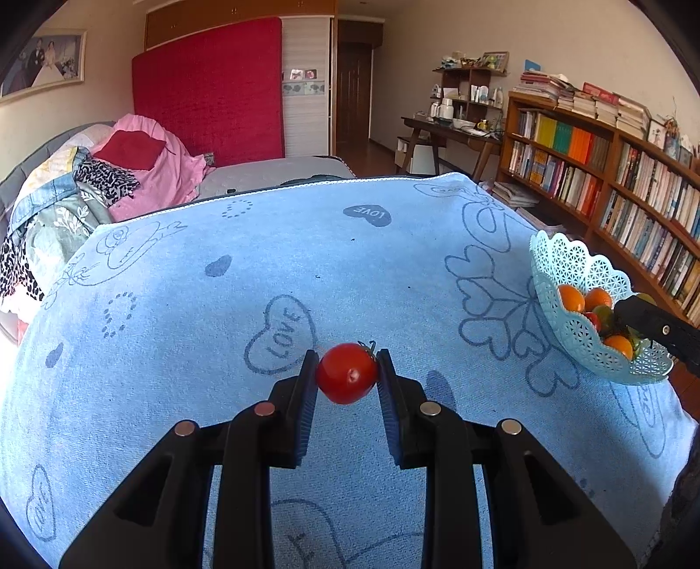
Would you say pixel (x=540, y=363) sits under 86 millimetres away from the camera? no
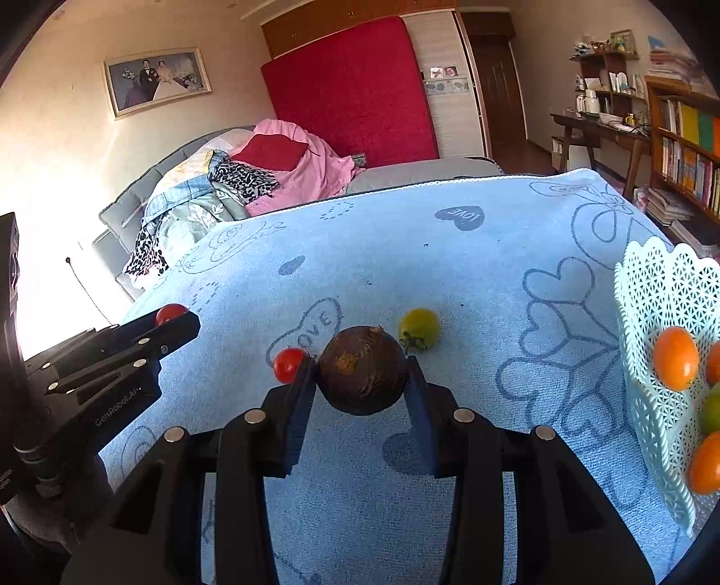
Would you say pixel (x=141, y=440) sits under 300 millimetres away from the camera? yes
